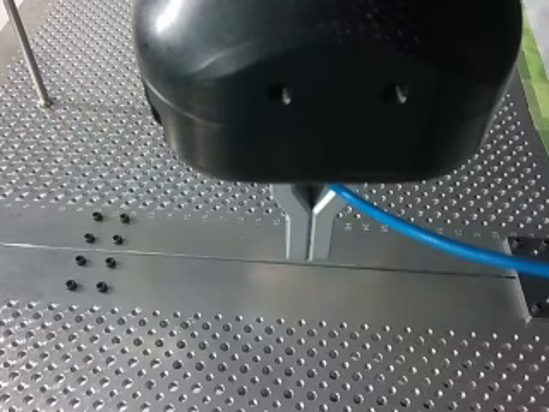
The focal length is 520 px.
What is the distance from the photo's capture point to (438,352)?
1.565 ft

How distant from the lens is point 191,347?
0.47 meters

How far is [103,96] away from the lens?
0.72 meters

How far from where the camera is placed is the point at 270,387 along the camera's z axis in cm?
45.0

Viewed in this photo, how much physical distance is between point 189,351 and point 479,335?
0.27 meters

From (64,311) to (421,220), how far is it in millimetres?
385

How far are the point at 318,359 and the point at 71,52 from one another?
59.9cm

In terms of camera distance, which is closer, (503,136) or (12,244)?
(12,244)

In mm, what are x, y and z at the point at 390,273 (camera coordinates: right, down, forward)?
(119, 70, 535)

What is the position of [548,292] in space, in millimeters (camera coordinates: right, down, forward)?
(272, 86, 520)

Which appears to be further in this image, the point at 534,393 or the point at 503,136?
the point at 503,136

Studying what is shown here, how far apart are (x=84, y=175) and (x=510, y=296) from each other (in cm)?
48.7

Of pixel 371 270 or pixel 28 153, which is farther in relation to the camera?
pixel 28 153

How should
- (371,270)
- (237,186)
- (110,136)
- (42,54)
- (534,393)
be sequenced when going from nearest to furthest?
(534,393)
(371,270)
(237,186)
(110,136)
(42,54)

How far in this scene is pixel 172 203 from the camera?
593mm

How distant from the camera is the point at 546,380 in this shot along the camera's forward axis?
0.46 meters

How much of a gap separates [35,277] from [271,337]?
246mm

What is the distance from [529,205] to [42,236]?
544 millimetres

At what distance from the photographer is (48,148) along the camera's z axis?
64.8cm

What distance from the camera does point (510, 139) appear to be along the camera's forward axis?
0.68m

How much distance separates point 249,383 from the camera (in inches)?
17.81

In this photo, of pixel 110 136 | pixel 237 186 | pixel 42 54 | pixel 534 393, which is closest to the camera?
pixel 534 393

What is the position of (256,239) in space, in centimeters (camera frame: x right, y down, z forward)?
(-1.9, 3.6, 56.0)
